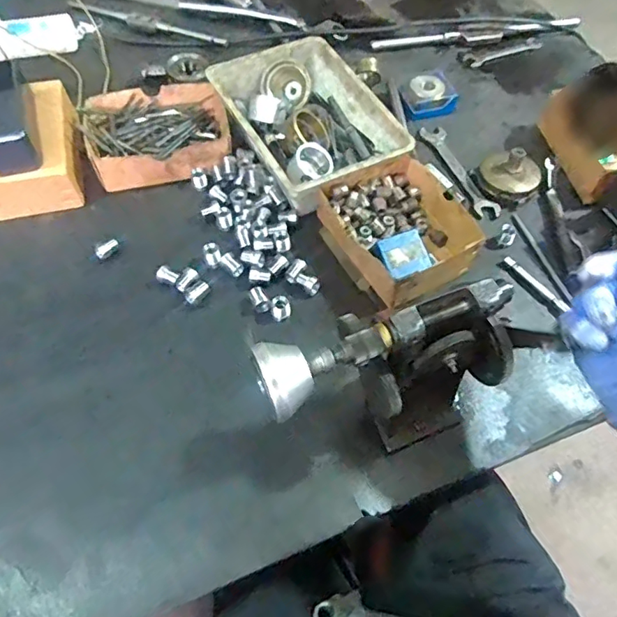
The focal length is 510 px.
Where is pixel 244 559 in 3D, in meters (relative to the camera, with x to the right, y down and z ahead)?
(-0.053, 0.211, 0.428)

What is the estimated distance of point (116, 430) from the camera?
494 mm

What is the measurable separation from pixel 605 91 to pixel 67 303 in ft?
2.377

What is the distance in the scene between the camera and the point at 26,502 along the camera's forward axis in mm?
453

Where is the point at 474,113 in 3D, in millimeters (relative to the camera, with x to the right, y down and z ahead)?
(244, -285, 747)

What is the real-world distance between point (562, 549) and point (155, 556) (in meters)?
0.929

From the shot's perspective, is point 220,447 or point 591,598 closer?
point 220,447

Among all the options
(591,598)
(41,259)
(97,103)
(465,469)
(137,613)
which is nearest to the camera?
(137,613)

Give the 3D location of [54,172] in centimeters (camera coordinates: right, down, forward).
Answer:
(-28.7, -15.3, 58.9)

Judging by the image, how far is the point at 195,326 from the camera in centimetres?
55.2

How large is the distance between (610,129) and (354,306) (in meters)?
0.452

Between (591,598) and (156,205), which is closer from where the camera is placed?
(156,205)

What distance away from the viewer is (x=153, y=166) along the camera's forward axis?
0.620 meters

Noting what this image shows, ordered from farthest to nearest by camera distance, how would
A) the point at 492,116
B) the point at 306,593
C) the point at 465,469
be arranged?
the point at 492,116 → the point at 306,593 → the point at 465,469

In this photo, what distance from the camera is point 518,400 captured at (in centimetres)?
52.1

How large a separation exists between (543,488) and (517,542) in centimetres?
61.8

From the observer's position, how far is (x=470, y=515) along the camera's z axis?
555 millimetres

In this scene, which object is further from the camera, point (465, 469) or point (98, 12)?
point (98, 12)

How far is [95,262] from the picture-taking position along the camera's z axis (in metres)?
0.589

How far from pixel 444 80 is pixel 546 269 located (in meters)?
0.331

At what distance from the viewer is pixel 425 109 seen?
0.728 metres

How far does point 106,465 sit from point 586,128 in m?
0.744

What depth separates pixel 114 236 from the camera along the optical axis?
1.980 feet
